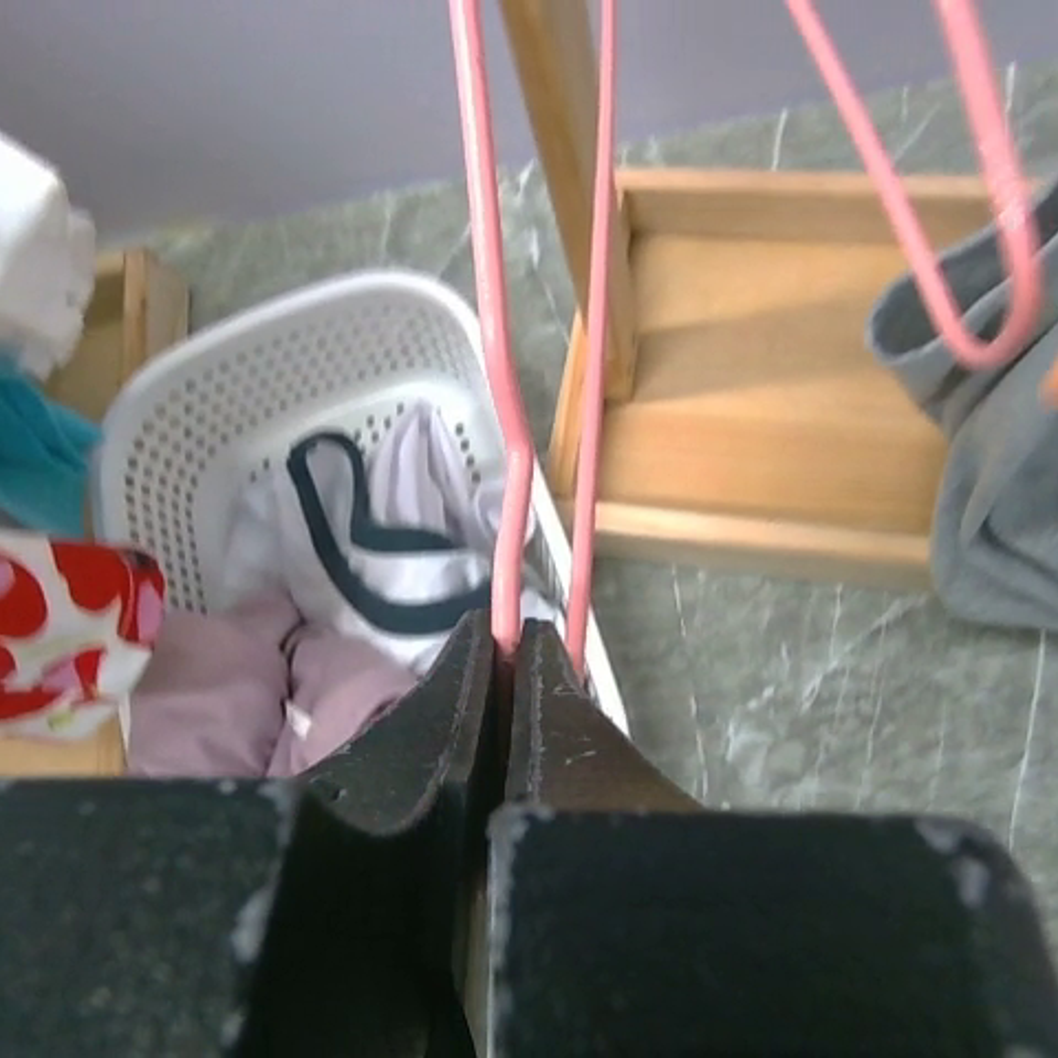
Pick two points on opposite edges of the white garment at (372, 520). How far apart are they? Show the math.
Real size: about 11.8 cm
Opposite edges: (335, 629), (411, 411)
Size in pixels = sqrt((411 - 335)^2 + (629 - 411)^2) = 231 px
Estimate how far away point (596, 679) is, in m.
0.401
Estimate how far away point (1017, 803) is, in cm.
43.2
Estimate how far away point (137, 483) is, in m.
0.509
